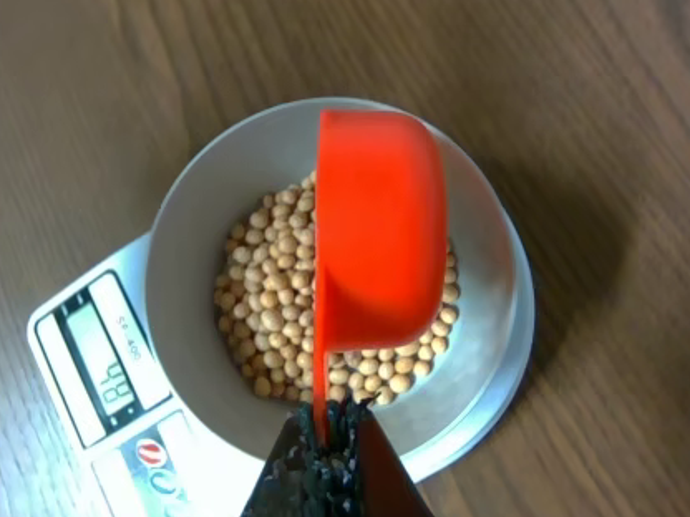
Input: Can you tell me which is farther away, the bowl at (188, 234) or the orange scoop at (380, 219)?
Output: the bowl
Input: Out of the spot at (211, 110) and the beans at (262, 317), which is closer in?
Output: the beans at (262, 317)
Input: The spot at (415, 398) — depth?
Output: about 191mm
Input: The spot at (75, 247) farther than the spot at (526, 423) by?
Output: about 44mm
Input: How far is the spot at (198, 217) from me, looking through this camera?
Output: about 193mm
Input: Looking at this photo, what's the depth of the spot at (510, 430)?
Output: about 233mm
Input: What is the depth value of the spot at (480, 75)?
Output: about 260mm
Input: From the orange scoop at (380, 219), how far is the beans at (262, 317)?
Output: about 99mm
